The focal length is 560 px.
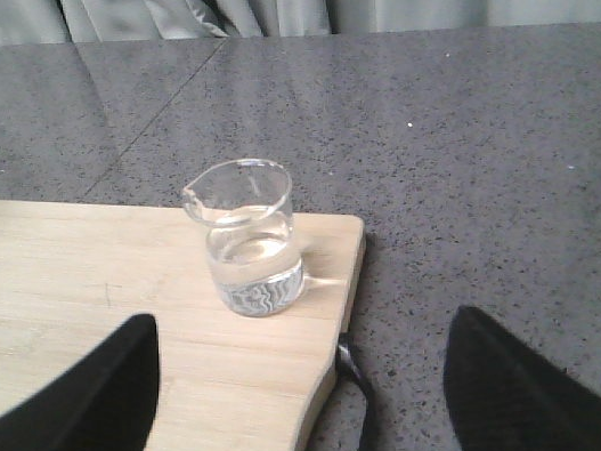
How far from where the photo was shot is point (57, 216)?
0.356 metres

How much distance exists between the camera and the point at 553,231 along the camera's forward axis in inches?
12.09

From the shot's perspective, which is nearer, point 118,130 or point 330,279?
point 330,279

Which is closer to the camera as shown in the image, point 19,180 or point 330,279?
point 330,279

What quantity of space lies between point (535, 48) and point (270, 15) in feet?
0.914

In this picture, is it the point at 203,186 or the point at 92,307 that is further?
the point at 92,307

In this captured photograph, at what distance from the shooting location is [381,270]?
0.303 m

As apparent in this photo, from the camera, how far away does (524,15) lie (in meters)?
0.540

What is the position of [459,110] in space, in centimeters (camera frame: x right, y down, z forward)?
(12.2, -8.8, 42.4)

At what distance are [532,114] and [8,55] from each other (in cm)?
59.8

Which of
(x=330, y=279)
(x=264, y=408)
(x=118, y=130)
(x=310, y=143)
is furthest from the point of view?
(x=118, y=130)

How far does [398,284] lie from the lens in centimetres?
29.3

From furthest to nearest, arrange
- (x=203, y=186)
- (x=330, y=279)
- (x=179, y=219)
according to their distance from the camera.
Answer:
(x=179, y=219) → (x=330, y=279) → (x=203, y=186)

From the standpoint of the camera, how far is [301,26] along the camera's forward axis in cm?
59.0

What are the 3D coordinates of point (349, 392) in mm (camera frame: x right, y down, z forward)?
(21, 72, 247)

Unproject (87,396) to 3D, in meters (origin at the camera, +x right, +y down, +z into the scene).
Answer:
(-0.031, 0.025, 0.083)

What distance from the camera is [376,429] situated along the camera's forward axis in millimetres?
231

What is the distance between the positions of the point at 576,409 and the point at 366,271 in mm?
226

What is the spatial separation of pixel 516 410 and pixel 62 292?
0.267 meters

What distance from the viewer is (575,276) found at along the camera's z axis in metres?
0.280

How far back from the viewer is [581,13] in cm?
51.6

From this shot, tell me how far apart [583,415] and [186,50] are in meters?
0.593

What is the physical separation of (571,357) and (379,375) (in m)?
0.083
